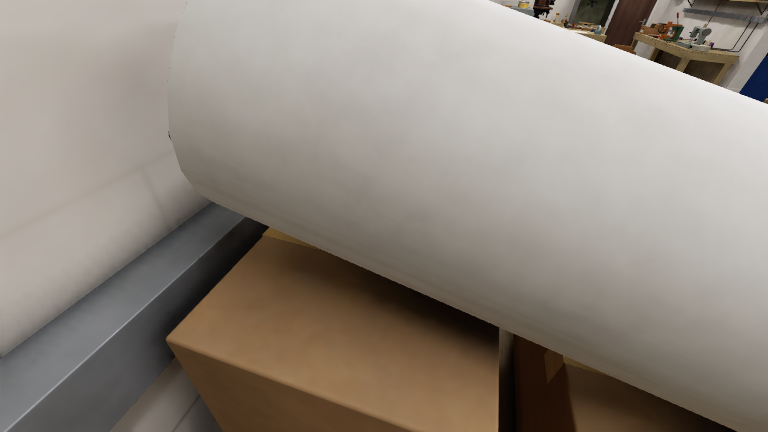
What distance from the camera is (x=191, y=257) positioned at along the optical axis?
39.2 centimetres

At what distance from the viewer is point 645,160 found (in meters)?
0.193

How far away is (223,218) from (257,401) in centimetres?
24.6

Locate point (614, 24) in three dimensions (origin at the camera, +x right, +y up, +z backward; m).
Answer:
(5.733, 4.763, -7.852)

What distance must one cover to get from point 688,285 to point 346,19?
27.7 cm

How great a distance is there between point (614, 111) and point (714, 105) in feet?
0.251

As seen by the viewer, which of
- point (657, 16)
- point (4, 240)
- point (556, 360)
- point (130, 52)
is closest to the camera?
point (4, 240)

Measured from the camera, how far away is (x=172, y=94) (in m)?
0.225

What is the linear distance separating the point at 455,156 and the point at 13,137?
354 mm

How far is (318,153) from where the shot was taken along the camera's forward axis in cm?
21.7

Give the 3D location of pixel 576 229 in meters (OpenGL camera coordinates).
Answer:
(0.122, -0.009, -0.201)

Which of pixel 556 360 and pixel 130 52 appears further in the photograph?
pixel 556 360

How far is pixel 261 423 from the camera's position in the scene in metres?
0.395

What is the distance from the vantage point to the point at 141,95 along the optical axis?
34.9cm

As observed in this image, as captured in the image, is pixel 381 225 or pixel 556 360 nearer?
pixel 381 225

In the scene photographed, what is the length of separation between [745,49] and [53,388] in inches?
311.73

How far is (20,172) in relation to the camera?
267mm

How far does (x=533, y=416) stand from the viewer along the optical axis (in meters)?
0.489

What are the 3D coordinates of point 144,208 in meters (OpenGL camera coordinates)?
(-0.290, 0.009, -0.383)

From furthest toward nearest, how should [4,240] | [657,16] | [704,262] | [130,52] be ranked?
[657,16]
[130,52]
[4,240]
[704,262]

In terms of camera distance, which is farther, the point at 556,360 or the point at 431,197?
the point at 556,360

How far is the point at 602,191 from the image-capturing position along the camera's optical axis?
0.638ft

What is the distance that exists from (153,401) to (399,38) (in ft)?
1.920
